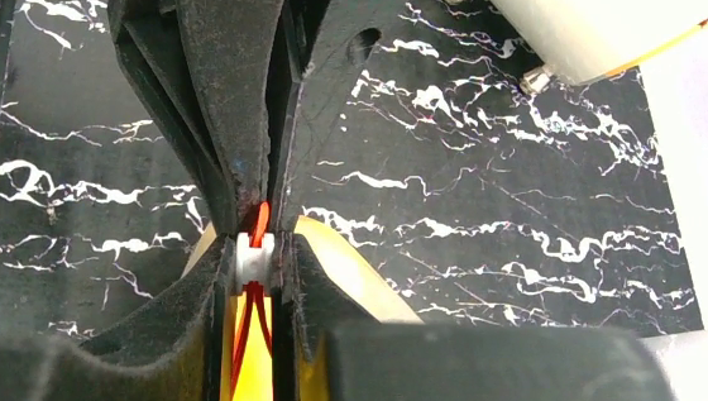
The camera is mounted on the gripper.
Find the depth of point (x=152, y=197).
0.360 meters
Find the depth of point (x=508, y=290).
0.508 meters
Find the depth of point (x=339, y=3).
0.102 meters
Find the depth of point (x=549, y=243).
0.553 meters
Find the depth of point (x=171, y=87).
0.133 meters
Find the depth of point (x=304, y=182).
0.141 meters
